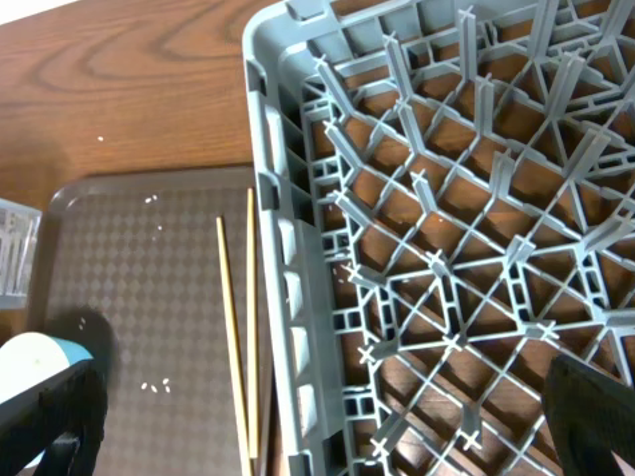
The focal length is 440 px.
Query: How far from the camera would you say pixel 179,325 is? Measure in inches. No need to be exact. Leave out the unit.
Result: 17
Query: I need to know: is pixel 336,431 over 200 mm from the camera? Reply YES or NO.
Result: YES
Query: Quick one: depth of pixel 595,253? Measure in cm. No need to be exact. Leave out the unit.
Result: 30
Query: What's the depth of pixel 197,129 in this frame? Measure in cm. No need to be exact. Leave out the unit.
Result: 46
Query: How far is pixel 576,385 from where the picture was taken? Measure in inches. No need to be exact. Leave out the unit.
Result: 3
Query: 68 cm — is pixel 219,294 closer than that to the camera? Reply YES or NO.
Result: YES
